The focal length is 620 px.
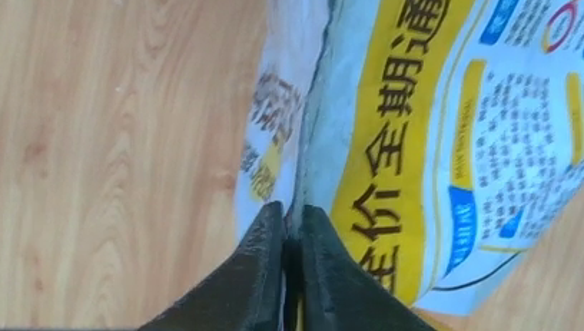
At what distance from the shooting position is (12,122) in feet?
1.664

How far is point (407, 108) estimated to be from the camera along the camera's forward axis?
0.167m

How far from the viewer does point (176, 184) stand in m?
0.463

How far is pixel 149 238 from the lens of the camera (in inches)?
18.87

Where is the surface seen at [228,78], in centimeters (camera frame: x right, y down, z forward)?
(-4.5, -6.1, 43.3)

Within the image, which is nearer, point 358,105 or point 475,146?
point 358,105

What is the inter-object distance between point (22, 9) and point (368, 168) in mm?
416

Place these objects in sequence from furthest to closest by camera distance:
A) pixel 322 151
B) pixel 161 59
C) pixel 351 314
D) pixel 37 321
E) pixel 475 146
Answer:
pixel 37 321 > pixel 161 59 > pixel 475 146 > pixel 322 151 > pixel 351 314

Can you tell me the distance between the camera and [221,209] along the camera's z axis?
45.3 cm

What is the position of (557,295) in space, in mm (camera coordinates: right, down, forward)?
(164, 80, 382)

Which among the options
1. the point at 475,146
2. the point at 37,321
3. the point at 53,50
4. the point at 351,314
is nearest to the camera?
the point at 351,314

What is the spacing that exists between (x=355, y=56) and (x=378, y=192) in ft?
0.129

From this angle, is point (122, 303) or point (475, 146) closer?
point (475, 146)

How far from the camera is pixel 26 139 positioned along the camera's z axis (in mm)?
505

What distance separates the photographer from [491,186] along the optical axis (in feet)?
0.653

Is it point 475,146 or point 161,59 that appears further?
point 161,59

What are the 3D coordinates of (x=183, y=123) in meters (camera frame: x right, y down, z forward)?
(-0.079, -0.031, 0.451)

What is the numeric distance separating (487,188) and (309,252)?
0.333ft

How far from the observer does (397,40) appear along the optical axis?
15.8 cm

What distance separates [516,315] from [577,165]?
191 mm

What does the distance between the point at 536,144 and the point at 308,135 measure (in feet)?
0.329

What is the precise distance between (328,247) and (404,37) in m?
0.068

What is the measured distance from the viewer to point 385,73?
15.9 centimetres
